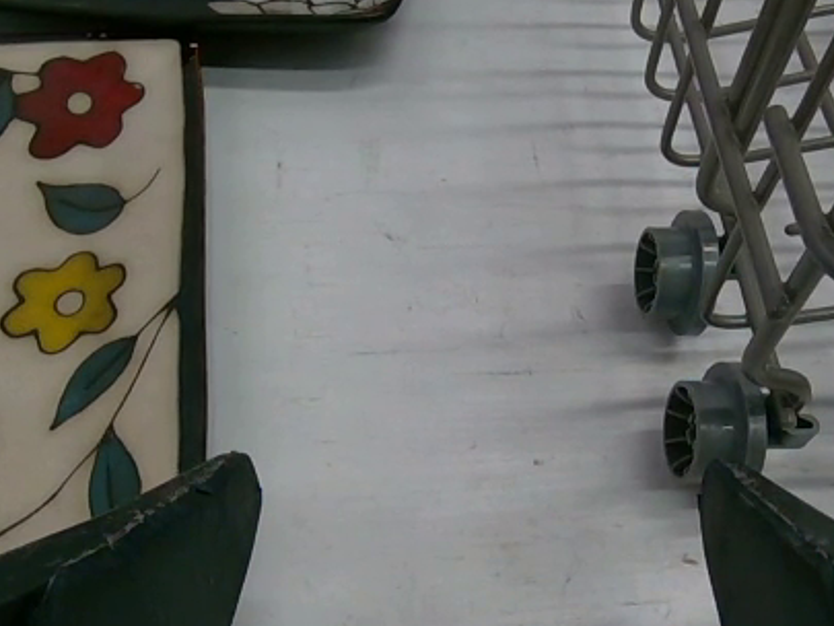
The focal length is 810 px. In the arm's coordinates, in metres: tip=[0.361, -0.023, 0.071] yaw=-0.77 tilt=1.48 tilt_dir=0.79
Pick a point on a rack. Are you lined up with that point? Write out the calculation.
Rack: pixel (800, 120)
Where the gripper would land if lowered vertically: (459, 590)
Gap right in the picture ≈ 0.057 m
Gap up in the picture ≈ 0.056 m
Picture right, in the arm's axes = (cos(yaw), sin(yaw)) = (cos(-0.77), sin(-0.77)) = (0.718, -0.696)
Picture up, in the arm's axes = (-sin(yaw), cos(yaw)) = (0.696, 0.718)
Move = gap right · picture right + gap up · picture up = 0.057 · (0.718, -0.696) + 0.056 · (0.696, 0.718) = (0.080, 0.001) m
Target = tip + move = (0.361, -0.023) + (0.080, 0.001) = (0.441, -0.022) m
Distance to move = √(0.080² + 0.001²) = 0.080 m
Lined up (within 0.02 m)? 0.080 ≥ 0.02, so no
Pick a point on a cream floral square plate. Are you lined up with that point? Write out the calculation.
Cream floral square plate: pixel (31, 171)
Where the gripper would land if lowered vertically: (459, 590)
Gap right in the picture ≈ -0.137 m
Gap up in the picture ≈ 0.122 m
Picture right, in the arm's axes = (cos(yaw), sin(yaw)) = (cos(-0.77), sin(-0.77)) = (0.718, -0.696)
Picture up, in the arm's axes = (-sin(yaw), cos(yaw)) = (0.696, 0.718)
Move = gap right · picture right + gap up · picture up = -0.137 · (0.718, -0.696) + 0.122 · (0.696, 0.718) = (-0.013, 0.183) m
Target = tip + move = (0.361, -0.023) + (-0.013, 0.183) = (0.348, 0.160) m
Distance to move = √((-0.013)² + 0.183²) = 0.183 m
Lined up (within 0.02 m)? 0.183 ≥ 0.02, so no
